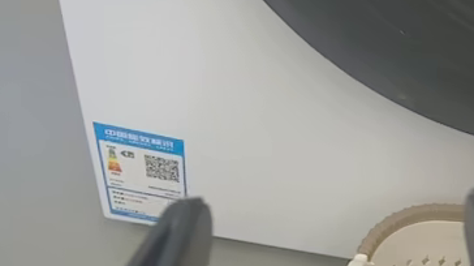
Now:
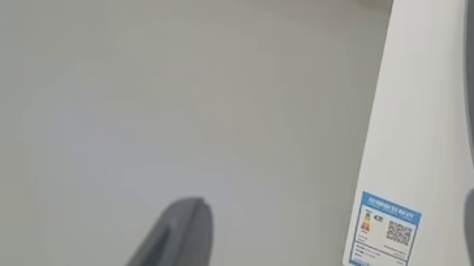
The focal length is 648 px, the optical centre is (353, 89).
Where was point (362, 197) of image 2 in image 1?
[96, 129]
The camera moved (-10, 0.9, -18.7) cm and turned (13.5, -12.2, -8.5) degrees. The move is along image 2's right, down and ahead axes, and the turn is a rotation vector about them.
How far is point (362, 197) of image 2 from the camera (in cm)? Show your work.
In image 1: (96, 129)
Lens distortion: small
With the camera's turn undone = (96, 129) rotated by (-13.5, 12.2, 8.5) degrees = (225, 252)
Disparity in x = 225 - 362 = -137 px
Pixels from centre = 225 - 353 = -128 px
Depth = (focal length * move right - pixels from centre * move ahead) / disparity = (648 * (-10) - (-128) * (-18.7)) / (-137) = (-6480 - 2393.6) / (-137) = -8873.6 / (-137) = 64.8 cm
